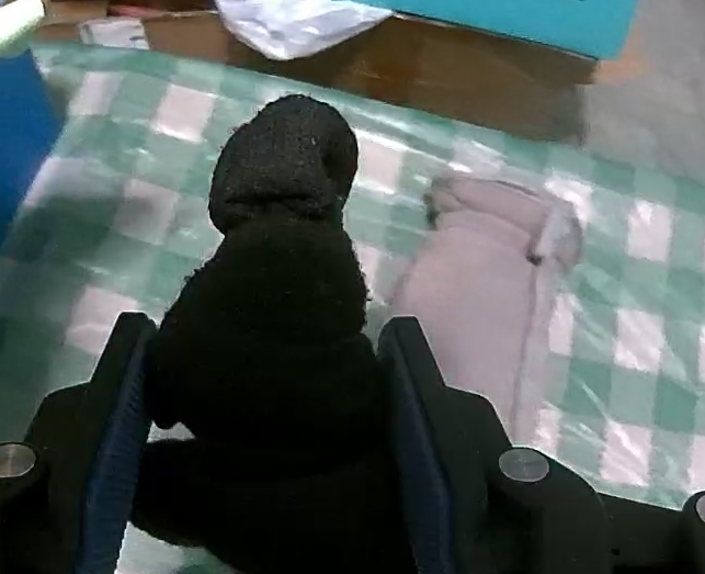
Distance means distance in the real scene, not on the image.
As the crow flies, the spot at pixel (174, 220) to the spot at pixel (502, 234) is 17.9cm.
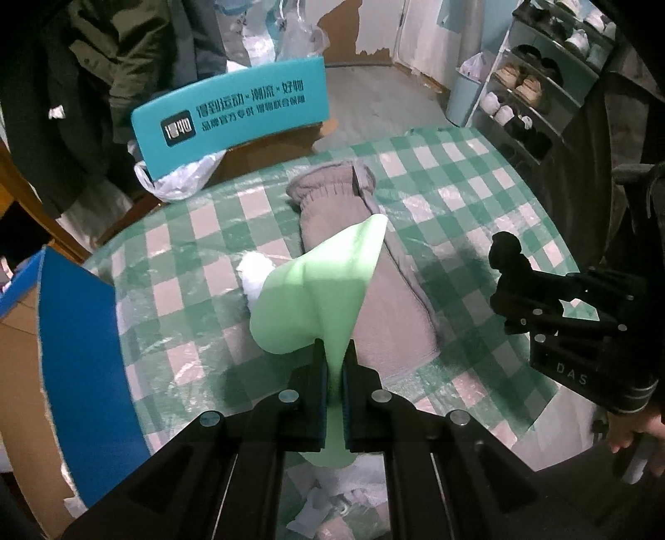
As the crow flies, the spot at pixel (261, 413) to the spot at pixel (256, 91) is 44.0cm.
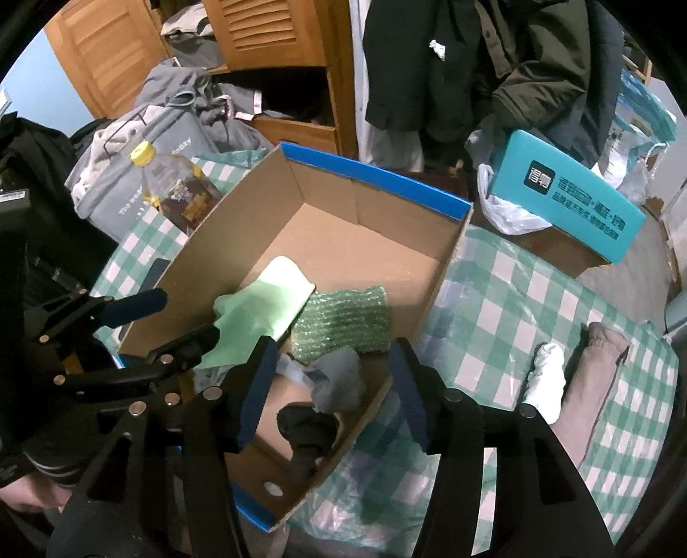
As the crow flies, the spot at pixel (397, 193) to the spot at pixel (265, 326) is 18.2cm.
